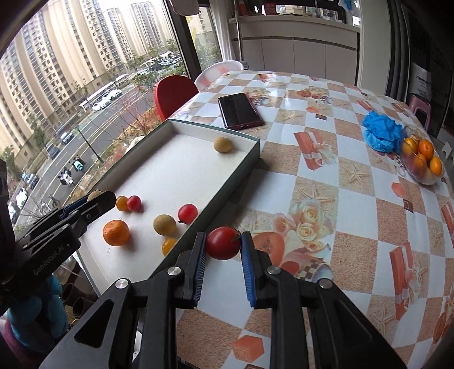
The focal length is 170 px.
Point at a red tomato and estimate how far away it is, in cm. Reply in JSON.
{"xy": [223, 243], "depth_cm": 10.7}
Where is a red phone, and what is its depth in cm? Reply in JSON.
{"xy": [238, 113], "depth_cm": 33.8}
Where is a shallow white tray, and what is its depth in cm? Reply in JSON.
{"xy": [174, 168], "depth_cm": 27.8}
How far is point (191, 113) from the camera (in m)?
0.391
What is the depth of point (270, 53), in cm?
113.5
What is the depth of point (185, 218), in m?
0.198
